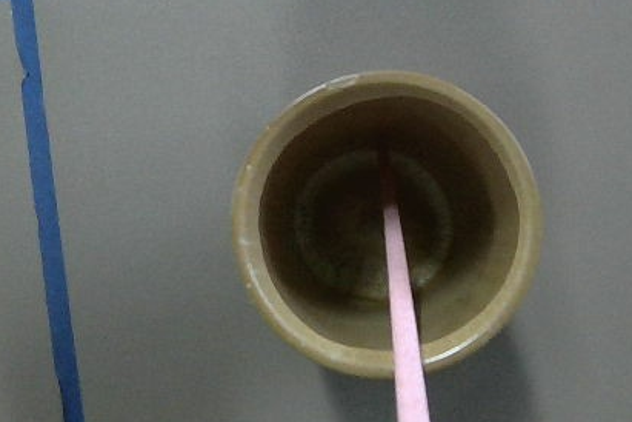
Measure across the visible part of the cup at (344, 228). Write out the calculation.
Physical size ≈ 9.0 cm
Endpoints: (234, 245), (538, 201)
Size in the image = √((538 - 234)² + (245 - 201)²) = 307 px
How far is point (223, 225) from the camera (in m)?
0.32
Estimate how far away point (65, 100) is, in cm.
32.6
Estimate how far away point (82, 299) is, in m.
0.32
